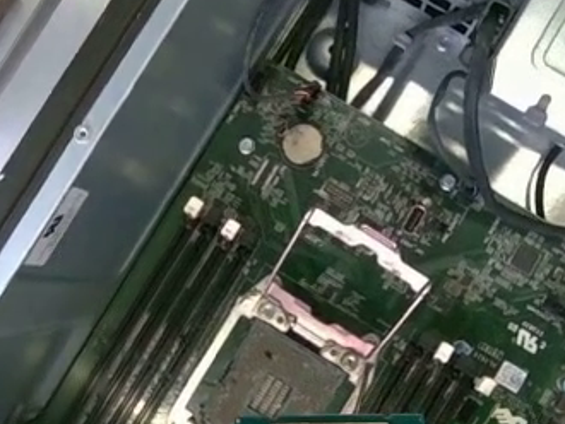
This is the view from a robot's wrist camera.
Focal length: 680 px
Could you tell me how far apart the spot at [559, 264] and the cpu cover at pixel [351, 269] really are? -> 101 mm
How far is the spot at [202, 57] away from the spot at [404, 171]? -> 128 mm
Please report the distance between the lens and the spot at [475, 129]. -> 281 mm
